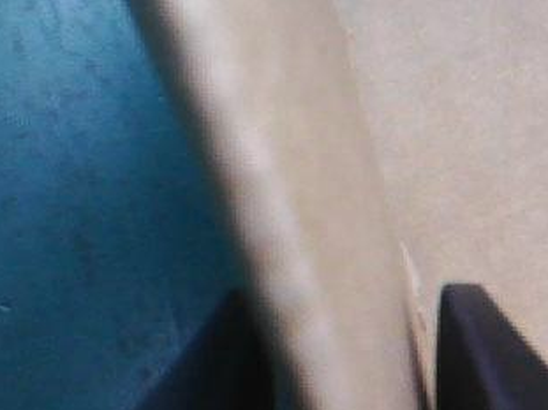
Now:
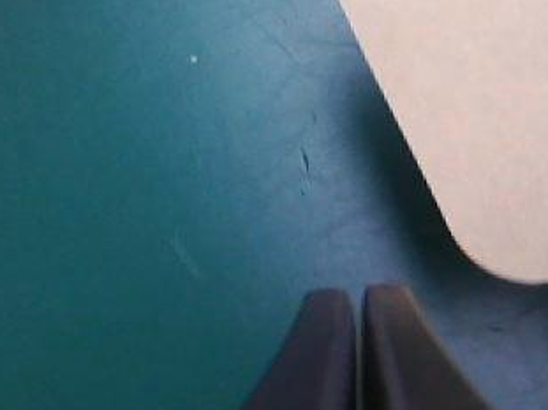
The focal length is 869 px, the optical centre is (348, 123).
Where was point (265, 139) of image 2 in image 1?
out of view
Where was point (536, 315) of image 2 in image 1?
out of view
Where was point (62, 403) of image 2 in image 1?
out of view
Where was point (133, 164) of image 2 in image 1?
out of view
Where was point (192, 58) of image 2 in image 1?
out of view
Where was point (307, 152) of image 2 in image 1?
out of view
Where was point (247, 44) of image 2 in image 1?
out of view
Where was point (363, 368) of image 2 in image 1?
on the gripper
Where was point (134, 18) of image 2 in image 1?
out of view
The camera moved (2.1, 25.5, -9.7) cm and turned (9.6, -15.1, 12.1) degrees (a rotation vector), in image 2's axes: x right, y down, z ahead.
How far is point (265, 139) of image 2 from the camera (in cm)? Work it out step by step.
Match in image 1: out of view, so can't triangulate
Depth ≈ 31.9 cm
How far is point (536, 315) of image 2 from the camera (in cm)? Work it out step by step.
Match in image 1: out of view, so can't triangulate
Depth ≈ 30.1 cm
